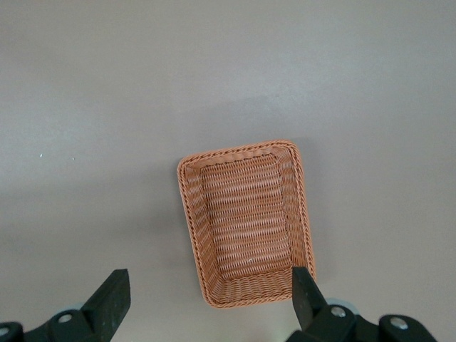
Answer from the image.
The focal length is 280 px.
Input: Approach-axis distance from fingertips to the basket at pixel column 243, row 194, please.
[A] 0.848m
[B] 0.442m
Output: [B]
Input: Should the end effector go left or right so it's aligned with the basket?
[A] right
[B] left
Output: [A]
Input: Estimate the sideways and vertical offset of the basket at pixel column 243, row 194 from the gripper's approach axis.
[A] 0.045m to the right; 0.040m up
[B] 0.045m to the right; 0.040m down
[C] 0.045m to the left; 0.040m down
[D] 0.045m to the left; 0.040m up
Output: [B]
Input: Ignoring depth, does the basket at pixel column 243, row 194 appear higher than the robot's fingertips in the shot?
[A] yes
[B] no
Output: [A]
